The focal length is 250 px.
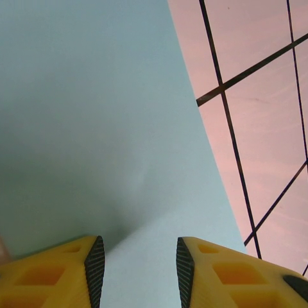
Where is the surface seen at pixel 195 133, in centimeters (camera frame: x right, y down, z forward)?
(2.0, -1.0, 12.8)

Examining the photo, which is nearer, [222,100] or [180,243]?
[180,243]

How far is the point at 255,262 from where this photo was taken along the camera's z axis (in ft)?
0.23

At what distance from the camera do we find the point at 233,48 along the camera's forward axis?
14.6 cm

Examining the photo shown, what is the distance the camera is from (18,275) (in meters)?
0.06

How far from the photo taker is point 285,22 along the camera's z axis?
0.612 ft

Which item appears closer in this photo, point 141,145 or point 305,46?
point 141,145

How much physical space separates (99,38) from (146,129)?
0.04 meters

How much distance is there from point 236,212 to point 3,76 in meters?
0.14

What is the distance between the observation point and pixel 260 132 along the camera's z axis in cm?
17.3

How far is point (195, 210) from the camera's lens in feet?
0.43

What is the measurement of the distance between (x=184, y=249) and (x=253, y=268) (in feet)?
0.07

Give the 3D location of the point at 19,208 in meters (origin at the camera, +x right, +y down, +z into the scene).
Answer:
(-0.041, 0.017, 0.075)

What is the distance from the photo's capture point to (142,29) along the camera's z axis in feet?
0.34

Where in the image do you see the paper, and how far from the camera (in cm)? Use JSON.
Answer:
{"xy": [79, 128], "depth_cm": 8.6}

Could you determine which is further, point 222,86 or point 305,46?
point 305,46

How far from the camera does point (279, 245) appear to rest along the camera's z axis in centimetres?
20.5

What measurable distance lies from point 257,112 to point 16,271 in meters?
0.16
